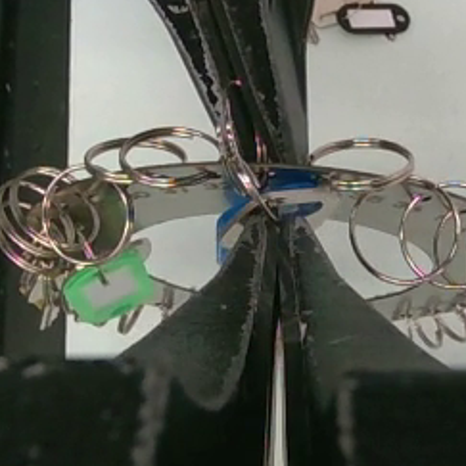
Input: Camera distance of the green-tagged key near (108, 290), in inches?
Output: 7.4 in
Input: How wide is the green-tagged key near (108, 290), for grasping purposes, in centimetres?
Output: 2.1 cm
